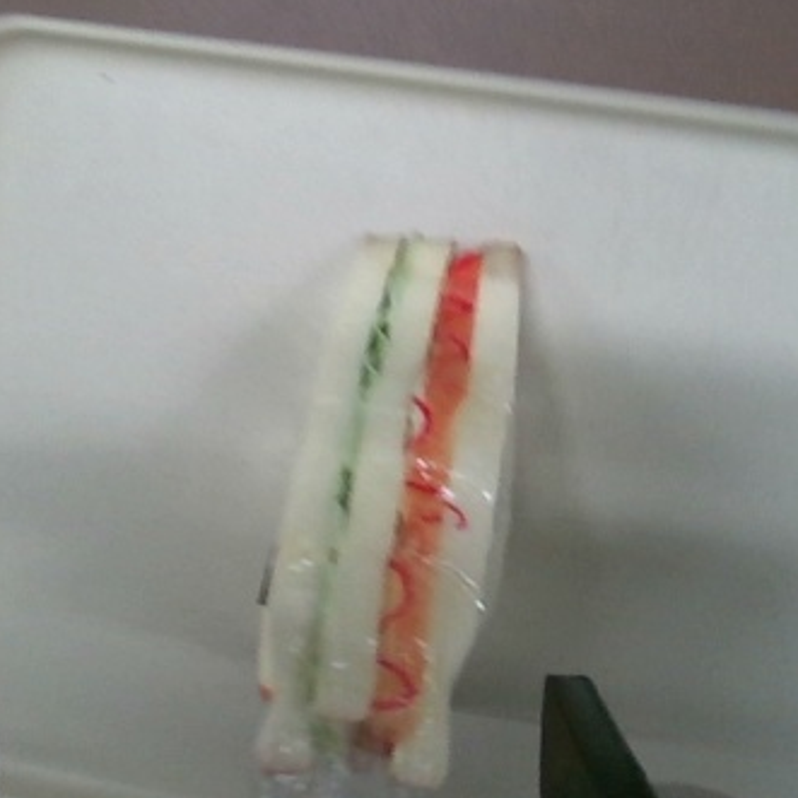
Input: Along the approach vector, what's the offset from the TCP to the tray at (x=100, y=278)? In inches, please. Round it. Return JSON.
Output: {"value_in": 6}
